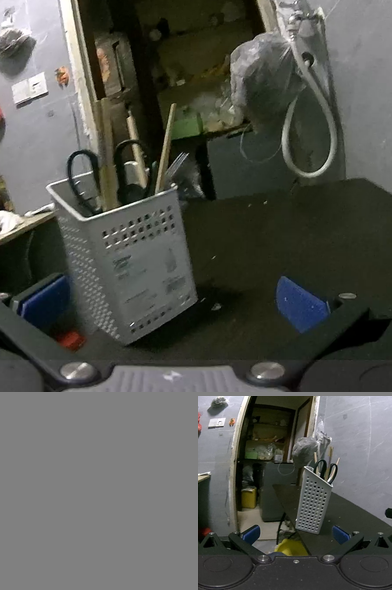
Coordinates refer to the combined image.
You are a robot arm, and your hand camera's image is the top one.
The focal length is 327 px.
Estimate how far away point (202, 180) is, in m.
2.228
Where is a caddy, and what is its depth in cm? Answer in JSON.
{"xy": [125, 248], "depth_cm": 32.4}
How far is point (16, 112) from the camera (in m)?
1.255
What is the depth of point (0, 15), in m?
1.167
